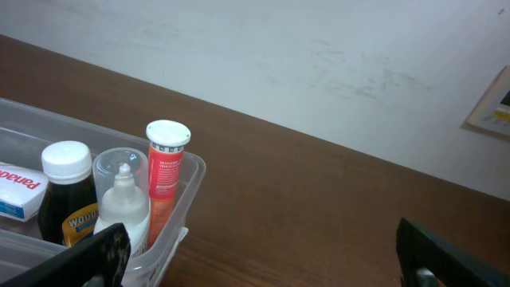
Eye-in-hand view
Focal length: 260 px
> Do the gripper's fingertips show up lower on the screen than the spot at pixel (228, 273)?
nope
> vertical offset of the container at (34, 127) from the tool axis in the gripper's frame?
down 2.5 cm
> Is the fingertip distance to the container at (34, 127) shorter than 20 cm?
nope
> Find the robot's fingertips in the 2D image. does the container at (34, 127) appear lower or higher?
higher
